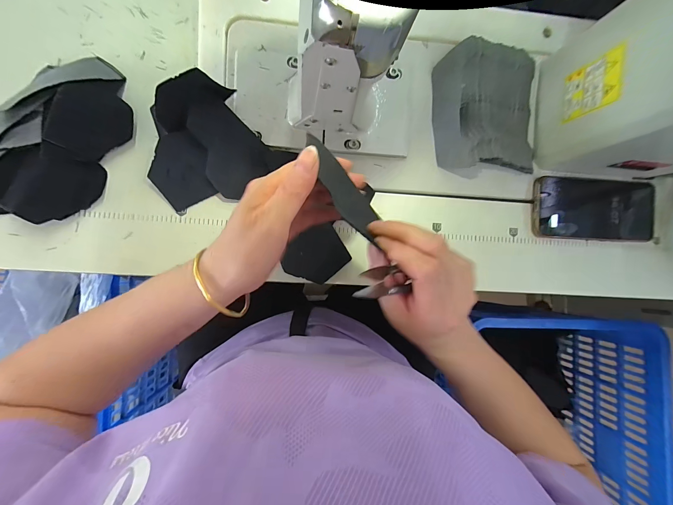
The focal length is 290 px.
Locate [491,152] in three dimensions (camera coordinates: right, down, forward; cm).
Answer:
(17.7, -11.5, 33.3)

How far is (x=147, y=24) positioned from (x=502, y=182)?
1.516ft

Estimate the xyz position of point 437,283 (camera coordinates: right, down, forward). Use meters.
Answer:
(0.067, 0.021, 0.193)

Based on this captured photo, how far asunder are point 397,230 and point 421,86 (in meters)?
0.230

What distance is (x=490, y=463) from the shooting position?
18.1 cm

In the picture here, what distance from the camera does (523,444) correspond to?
0.282 meters

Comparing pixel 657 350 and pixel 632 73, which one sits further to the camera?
pixel 657 350

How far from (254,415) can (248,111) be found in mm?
296

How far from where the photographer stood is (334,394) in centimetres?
18.8

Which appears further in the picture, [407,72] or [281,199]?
[407,72]

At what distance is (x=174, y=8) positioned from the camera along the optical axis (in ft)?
1.120

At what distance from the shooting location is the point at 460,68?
1.093 ft

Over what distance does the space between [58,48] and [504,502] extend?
56.8 centimetres

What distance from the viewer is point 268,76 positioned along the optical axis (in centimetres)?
32.3

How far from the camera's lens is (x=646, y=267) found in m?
0.405

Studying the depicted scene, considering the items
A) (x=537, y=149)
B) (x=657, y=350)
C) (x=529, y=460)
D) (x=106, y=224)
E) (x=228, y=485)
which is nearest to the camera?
(x=228, y=485)

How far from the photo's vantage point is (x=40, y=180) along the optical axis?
29.5 centimetres

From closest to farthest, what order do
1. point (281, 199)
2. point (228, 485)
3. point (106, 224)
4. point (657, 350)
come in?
point (228, 485)
point (281, 199)
point (106, 224)
point (657, 350)

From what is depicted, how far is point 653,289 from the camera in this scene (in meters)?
0.410

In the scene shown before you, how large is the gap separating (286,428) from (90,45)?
44.7 centimetres

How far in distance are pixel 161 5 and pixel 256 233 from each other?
0.347m

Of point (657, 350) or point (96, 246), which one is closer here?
point (96, 246)

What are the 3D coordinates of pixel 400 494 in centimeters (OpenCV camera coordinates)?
(3.3, 12.6, 15.2)
